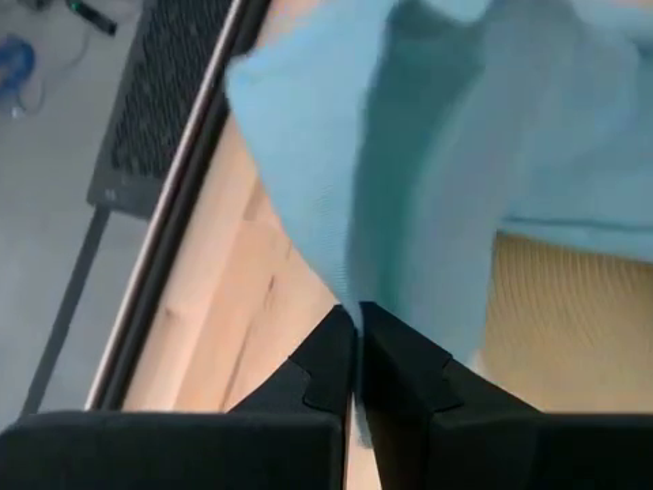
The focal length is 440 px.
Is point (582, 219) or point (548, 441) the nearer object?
point (548, 441)

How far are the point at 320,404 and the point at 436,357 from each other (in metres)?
0.03

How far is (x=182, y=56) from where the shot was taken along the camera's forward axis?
2.356 feet

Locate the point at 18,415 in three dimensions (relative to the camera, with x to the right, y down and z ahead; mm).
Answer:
(-1070, 593, 1480)

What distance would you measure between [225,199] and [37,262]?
1493 millimetres

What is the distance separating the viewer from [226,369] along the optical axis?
1.248 ft

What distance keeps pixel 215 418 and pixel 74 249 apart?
1701 mm

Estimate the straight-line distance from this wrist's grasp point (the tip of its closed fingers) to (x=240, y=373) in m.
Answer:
0.29

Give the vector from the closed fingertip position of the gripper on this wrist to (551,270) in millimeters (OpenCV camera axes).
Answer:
(148, -3, 198)

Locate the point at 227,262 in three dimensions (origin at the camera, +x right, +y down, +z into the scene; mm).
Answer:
(-89, 15, 394)

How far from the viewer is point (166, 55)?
28.75 inches

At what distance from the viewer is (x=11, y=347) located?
60.34 inches

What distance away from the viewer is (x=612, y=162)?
28.2 cm

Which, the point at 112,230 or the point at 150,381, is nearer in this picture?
the point at 150,381

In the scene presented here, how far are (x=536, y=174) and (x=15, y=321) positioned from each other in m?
1.81

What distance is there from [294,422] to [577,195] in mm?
304

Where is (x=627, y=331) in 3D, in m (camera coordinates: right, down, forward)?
(0.195, 0.056, 0.288)

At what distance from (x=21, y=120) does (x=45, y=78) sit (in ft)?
0.63

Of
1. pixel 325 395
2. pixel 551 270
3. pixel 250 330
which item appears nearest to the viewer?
pixel 325 395

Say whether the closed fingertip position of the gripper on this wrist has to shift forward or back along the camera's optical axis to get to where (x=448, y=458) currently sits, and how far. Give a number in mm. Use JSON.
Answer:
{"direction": "back", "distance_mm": 57}

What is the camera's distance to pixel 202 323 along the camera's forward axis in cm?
39.4

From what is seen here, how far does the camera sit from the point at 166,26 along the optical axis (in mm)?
739

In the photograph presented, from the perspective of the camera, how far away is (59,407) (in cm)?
142.7

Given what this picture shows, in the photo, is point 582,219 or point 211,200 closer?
point 582,219

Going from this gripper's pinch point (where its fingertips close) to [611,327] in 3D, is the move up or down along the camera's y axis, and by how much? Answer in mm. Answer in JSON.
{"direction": "down", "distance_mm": 34}

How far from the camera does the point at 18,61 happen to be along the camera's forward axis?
171.0cm

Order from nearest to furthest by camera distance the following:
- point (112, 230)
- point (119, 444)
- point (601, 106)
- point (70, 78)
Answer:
point (119, 444)
point (601, 106)
point (112, 230)
point (70, 78)
